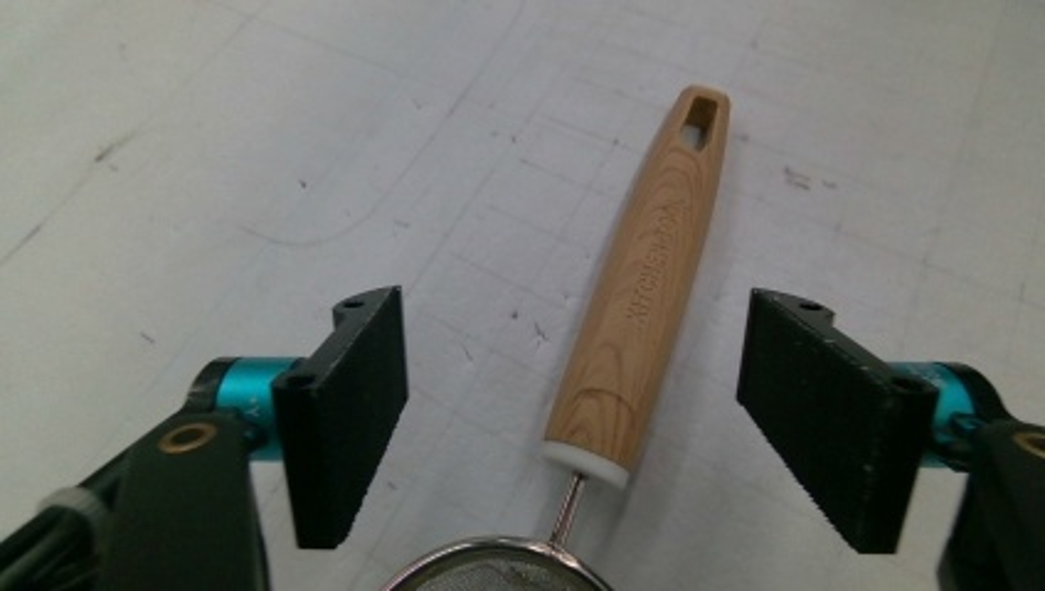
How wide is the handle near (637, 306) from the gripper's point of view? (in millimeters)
It's about 22mm across.
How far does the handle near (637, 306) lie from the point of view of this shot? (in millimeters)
129mm from the camera.
